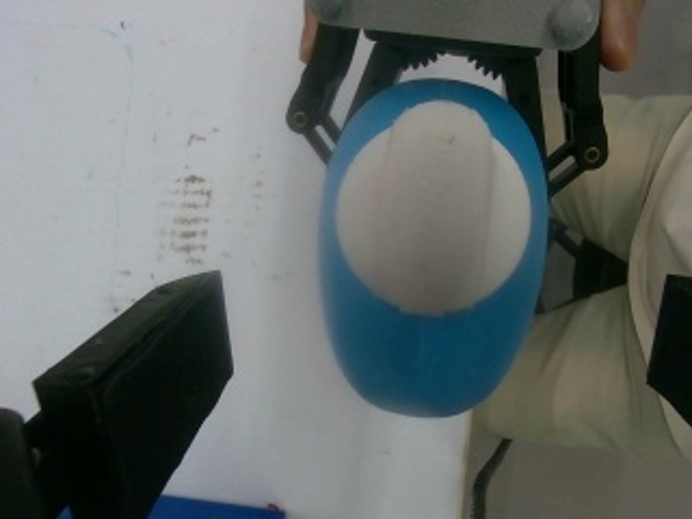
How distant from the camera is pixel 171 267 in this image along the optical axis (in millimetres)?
398

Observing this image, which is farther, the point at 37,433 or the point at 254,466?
the point at 254,466

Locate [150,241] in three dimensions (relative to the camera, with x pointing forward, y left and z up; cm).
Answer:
(40.1, 15.9, 1.5)

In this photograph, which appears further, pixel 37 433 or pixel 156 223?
pixel 156 223

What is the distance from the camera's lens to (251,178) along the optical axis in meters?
0.387

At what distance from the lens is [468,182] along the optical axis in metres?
0.072

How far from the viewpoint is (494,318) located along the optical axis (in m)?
0.091

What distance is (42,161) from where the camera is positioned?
0.415 meters

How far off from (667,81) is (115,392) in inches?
46.52

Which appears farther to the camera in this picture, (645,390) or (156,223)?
(645,390)

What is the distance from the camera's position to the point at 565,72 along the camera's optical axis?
13.7 cm

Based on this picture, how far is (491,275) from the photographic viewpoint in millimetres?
79

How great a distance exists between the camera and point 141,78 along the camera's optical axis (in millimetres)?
402

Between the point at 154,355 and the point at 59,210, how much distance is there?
40.1 cm

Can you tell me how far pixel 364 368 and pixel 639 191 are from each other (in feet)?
1.507

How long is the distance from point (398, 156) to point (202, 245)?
343mm

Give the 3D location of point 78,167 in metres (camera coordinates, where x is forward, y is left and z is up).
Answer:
(0.410, 0.220, 0.076)

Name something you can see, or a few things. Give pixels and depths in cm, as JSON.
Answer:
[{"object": "cap", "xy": [433, 213], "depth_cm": 7.4}]
